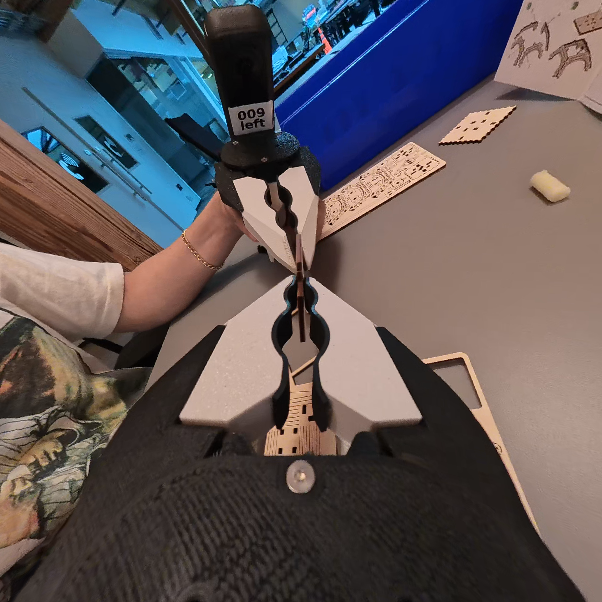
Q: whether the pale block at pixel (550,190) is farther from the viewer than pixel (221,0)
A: no
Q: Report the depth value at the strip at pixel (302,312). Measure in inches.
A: 5.5 inches
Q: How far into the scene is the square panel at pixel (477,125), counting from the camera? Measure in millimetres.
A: 251 millimetres
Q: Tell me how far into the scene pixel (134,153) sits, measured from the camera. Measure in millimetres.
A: 4105 millimetres
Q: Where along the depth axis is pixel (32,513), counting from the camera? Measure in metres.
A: 0.213 metres
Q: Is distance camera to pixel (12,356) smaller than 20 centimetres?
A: no
